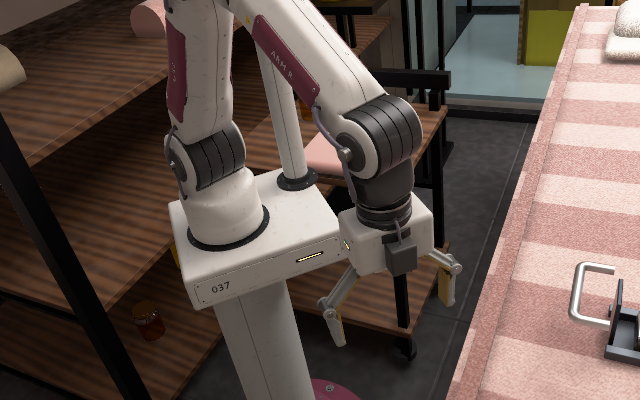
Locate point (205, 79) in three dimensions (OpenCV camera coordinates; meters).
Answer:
(-0.168, -0.177, 0.818)

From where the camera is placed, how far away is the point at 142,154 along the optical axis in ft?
7.074

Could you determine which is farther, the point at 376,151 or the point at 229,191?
the point at 229,191

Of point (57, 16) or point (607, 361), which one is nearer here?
point (607, 361)

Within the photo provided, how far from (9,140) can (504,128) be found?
2454 mm

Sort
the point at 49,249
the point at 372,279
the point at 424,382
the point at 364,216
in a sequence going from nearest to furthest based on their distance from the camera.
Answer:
the point at 364,216
the point at 49,249
the point at 424,382
the point at 372,279

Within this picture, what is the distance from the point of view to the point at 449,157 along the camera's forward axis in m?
2.821

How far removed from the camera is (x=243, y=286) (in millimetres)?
1040

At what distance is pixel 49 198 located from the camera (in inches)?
78.16

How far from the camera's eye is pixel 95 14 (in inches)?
85.74

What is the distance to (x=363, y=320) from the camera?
175.1 cm

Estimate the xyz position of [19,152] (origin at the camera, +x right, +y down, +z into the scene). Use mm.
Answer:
(-634, -100, 1175)

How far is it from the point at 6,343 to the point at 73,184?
0.666 meters

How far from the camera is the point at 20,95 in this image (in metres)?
1.548

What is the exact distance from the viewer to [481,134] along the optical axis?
2956 millimetres

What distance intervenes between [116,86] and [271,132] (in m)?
0.464

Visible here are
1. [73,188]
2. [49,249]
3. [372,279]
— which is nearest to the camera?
[49,249]

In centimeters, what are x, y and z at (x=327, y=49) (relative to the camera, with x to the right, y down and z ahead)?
(0.8, -15.4, 57.1)

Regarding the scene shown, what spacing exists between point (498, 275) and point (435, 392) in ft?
2.739

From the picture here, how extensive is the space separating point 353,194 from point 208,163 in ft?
1.464

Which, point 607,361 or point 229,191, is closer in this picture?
point 607,361

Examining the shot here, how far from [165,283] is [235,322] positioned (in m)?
1.159

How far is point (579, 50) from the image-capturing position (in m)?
1.825
